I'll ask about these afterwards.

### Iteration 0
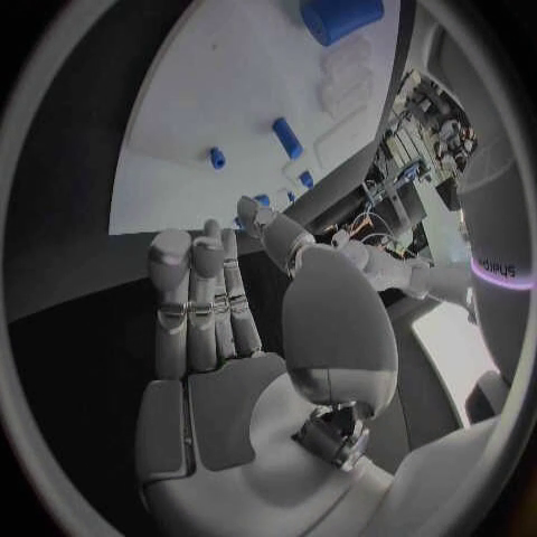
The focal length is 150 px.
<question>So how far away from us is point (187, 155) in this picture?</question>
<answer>I'd say 118 millimetres.</answer>
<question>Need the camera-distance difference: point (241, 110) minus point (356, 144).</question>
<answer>Estimated -149 millimetres.</answer>
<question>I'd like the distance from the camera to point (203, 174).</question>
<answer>Depth: 156 millimetres.</answer>
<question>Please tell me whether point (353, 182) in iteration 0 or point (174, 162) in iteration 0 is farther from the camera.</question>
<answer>That would be point (353, 182) in iteration 0.</answer>

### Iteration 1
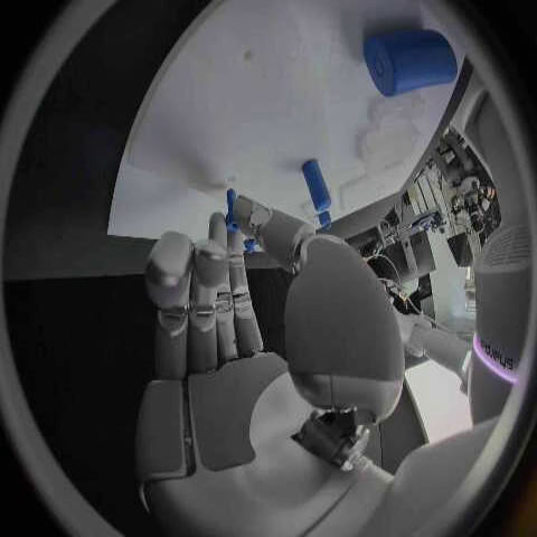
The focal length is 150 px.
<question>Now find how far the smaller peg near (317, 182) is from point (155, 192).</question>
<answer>146 millimetres</answer>
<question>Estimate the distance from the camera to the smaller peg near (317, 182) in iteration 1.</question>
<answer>The depth is 119 millimetres.</answer>

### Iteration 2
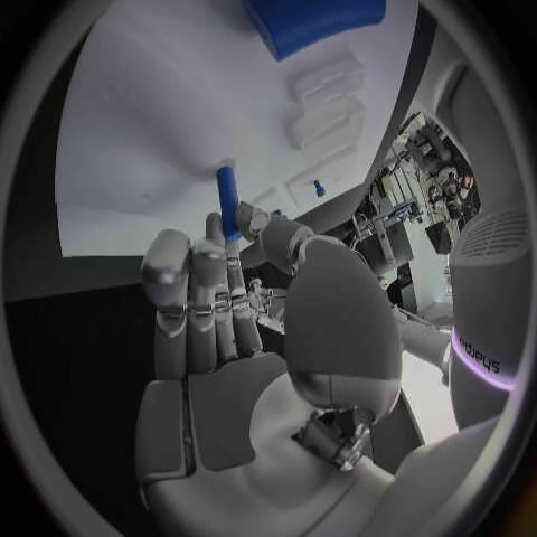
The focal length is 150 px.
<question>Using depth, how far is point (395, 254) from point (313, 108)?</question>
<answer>~1536 millimetres</answer>
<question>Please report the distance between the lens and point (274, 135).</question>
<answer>About 117 millimetres.</answer>

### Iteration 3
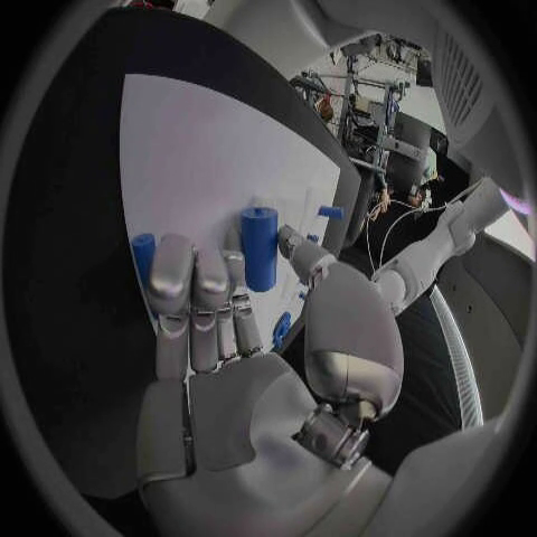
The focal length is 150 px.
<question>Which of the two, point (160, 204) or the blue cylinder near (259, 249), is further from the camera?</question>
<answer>The farther one is the blue cylinder near (259, 249).</answer>
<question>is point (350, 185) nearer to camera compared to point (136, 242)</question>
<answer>no</answer>
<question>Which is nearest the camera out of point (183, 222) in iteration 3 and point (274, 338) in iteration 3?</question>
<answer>Point (183, 222) in iteration 3 is the nearer one.</answer>
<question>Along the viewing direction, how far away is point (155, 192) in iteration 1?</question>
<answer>Roughly 110 millimetres from the viewpoint.</answer>
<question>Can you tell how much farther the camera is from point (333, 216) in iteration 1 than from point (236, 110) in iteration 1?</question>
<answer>Point (333, 216) in iteration 1 sits 245 millimetres further back.</answer>
